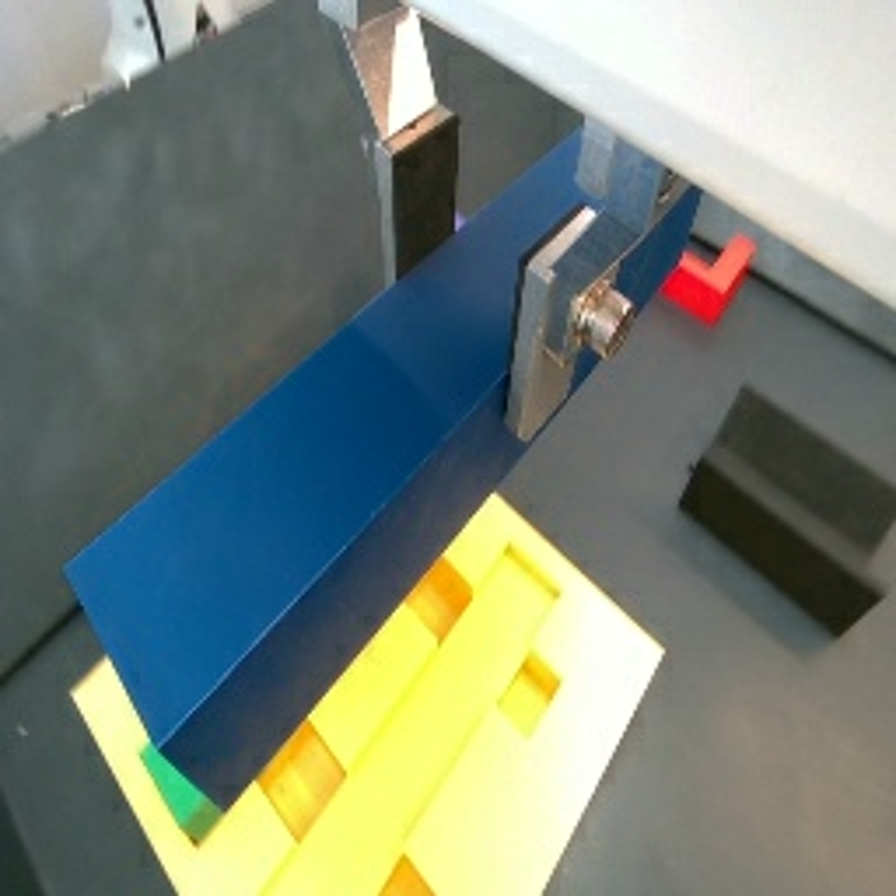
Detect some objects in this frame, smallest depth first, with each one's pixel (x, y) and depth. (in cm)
1. green block: [194, 813], 24.3 cm
2. yellow board with slots: [463, 750], 28.1 cm
3. black block: [771, 488], 41.1 cm
4. red L-shaped block: [705, 292], 49.0 cm

